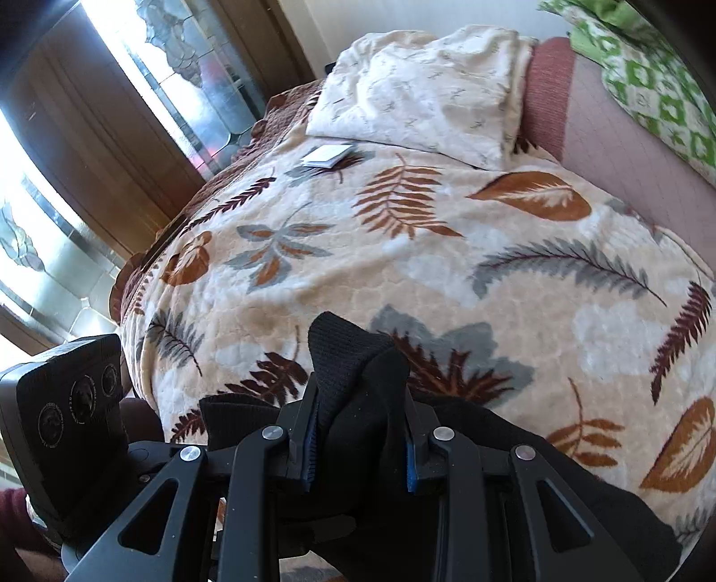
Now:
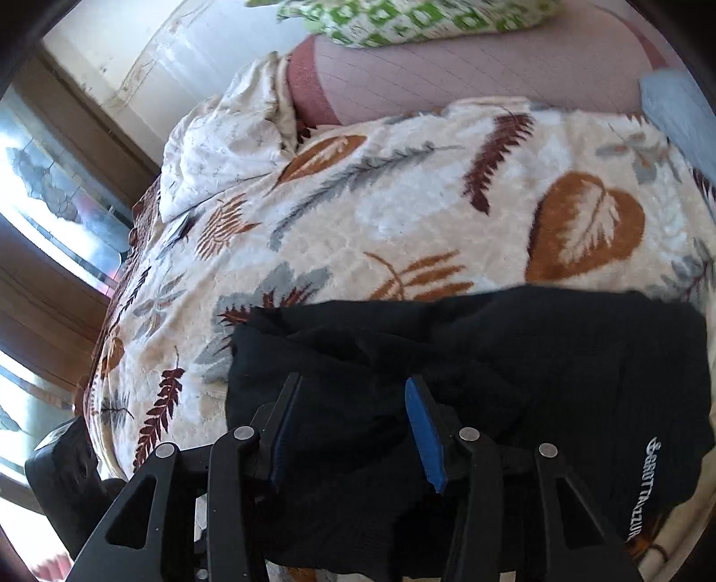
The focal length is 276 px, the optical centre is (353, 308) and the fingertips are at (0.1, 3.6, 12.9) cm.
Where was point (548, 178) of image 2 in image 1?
[694, 393]
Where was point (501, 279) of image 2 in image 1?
[631, 469]
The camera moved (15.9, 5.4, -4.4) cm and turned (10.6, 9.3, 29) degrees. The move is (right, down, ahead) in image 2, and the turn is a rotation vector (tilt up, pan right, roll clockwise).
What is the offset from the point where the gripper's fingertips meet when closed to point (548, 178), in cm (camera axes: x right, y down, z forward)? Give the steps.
In image 1: (694, 393)
Lens distortion: too large to triangulate
Estimated depth ≈ 19.1 cm
Right of the camera ≈ 18.5 cm
Down from the camera ≈ -12.3 cm
Offset = (right, down, depth) - fingertips = (18.5, -12.3, 19.1) - (0.1, 3.6, 12.9) = (18.4, -15.9, 6.2) cm
Between the fingers? no
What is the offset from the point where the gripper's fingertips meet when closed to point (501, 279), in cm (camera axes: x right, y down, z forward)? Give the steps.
In image 1: (631, 469)
Lens distortion: too large to triangulate
Estimated depth ≈ 17.5 cm
Right of the camera ≈ 10.5 cm
Down from the camera ≈ -2.1 cm
Offset = (right, down, depth) - fingertips = (10.5, -2.1, 17.5) - (0.1, 3.6, 12.9) = (10.4, -5.7, 4.6) cm
Between the fingers? no
